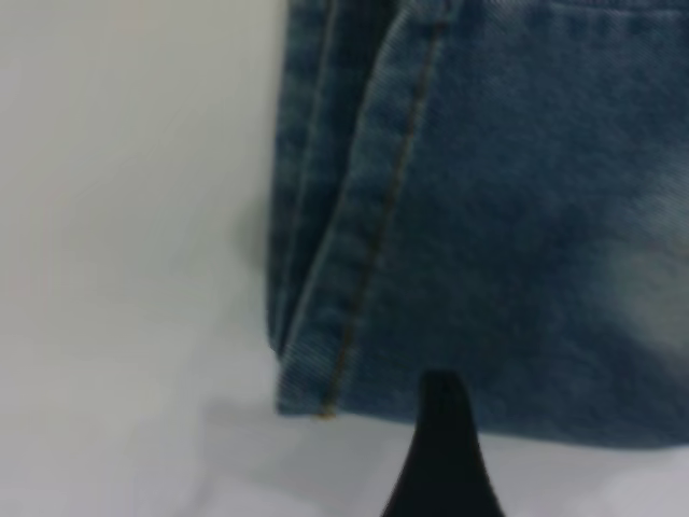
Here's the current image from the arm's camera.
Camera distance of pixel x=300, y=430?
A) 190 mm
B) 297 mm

A)

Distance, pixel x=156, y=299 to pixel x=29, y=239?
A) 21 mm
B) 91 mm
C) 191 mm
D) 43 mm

D)

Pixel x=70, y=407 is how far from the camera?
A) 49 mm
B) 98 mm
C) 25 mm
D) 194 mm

D)

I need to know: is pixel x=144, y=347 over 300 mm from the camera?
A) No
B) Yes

A)

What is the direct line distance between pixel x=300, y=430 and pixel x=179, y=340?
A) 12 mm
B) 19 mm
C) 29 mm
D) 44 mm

D)

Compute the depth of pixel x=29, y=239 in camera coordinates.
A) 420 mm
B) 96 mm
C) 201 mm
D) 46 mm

C)

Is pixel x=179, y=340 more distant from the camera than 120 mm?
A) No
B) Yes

B)

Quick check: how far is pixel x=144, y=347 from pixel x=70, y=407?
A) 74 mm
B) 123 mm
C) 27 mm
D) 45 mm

C)

